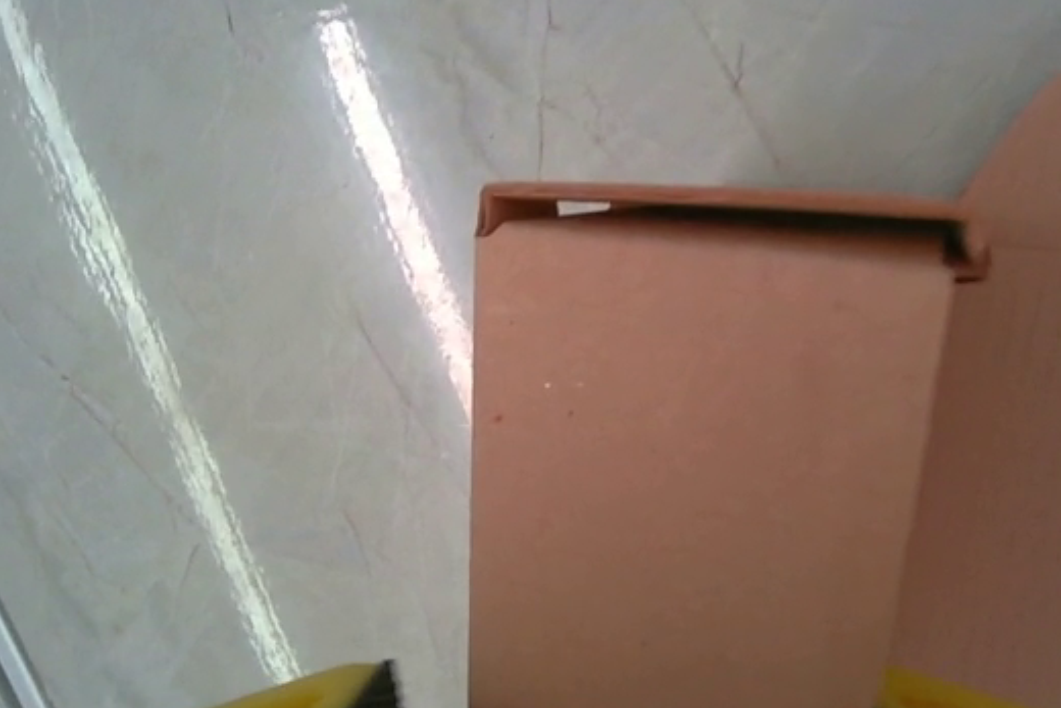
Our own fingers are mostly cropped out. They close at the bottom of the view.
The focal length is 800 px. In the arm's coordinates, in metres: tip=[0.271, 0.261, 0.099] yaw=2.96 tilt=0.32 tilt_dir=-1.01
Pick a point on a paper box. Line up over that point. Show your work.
Paper box: pixel (702, 564)
Spot straight below the gripper: (603, 705)
Offset right in the picture ≈ 0.012 m
Offset up in the picture ≈ 0.026 m
Picture right, in the arm's axes = (cos(yaw), sin(yaw)) = (cos(2.96), sin(2.96)) = (-0.984, 0.181)
Picture up, in the arm's axes = (-sin(yaw), cos(yaw)) = (-0.181, -0.984)
Move = offset right × picture right + offset up × picture up = 0.012 × (-0.984, 0.181) + 0.026 × (-0.181, -0.984) = (-0.017, -0.023) m
Target = tip + move = (0.271, 0.261) + (-0.017, -0.023) = (0.254, 0.238) m
Length of the move = √((-0.017)² + (-0.023)²) = 0.029 m
Lined up before moving (within 0.02 m)? 0.029 ≥ 0.02, so no
